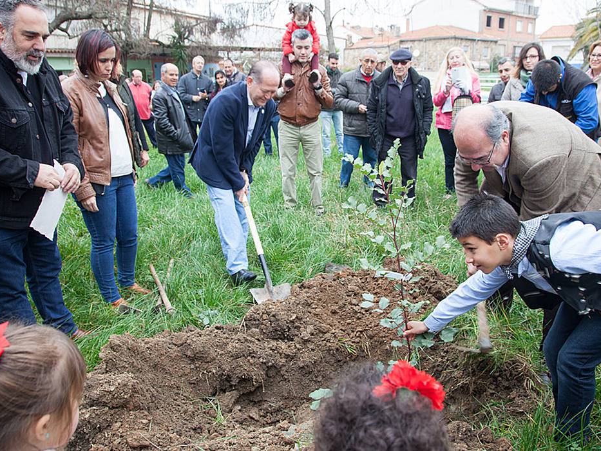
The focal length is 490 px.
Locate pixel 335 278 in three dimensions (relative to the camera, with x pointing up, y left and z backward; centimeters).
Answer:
(-40, -26, -367)

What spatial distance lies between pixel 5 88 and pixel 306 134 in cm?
364

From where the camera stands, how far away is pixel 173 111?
22.4 ft

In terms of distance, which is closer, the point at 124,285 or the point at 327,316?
the point at 327,316

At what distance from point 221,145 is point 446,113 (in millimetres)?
3316

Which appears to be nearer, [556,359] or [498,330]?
[556,359]

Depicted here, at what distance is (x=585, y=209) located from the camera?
2.62 m

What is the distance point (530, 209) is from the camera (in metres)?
2.76

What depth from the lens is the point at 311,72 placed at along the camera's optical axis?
18.4 feet

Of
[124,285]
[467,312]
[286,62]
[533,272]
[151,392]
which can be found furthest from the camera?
[286,62]

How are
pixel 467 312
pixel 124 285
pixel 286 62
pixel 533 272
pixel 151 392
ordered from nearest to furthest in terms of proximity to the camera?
pixel 533 272, pixel 151 392, pixel 467 312, pixel 124 285, pixel 286 62

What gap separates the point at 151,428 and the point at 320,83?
4286mm

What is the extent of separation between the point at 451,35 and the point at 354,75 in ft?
137

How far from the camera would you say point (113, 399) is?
2.37m

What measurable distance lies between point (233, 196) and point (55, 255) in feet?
5.09

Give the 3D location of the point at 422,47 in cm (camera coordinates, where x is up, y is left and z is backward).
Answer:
(1580, -1087, -4294)

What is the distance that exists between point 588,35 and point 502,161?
17.0m

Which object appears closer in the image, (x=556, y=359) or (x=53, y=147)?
(x=556, y=359)

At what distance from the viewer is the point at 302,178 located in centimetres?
710

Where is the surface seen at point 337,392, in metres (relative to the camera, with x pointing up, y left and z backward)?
(-0.40, -0.09, -1.18)

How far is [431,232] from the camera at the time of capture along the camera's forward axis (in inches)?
184

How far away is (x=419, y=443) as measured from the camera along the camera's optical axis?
102cm

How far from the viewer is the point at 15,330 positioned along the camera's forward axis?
1.48m
